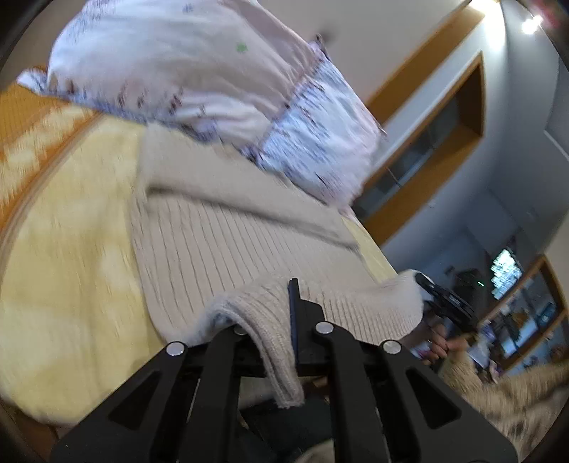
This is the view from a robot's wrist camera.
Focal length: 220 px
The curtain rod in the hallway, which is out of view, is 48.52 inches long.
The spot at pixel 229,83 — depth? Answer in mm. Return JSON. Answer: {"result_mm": 337}
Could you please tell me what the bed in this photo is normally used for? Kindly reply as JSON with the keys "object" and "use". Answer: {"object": "bed", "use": "sleeping or resting on"}
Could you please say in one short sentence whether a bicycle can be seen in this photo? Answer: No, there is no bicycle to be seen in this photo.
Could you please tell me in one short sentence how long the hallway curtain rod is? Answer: The hallway curtain rod is 48.52 inches long.
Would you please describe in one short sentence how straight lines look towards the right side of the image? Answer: They look stretched and tilted, as in a wide-angle view.
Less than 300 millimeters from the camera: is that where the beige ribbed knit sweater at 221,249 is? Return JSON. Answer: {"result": true}
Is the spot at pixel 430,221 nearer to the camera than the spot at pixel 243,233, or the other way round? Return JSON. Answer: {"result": "spot at pixel 243,233"}
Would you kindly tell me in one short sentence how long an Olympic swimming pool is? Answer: An Olympic swimming pool is 50 metres long.
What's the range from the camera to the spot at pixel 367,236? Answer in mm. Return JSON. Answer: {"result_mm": 796}
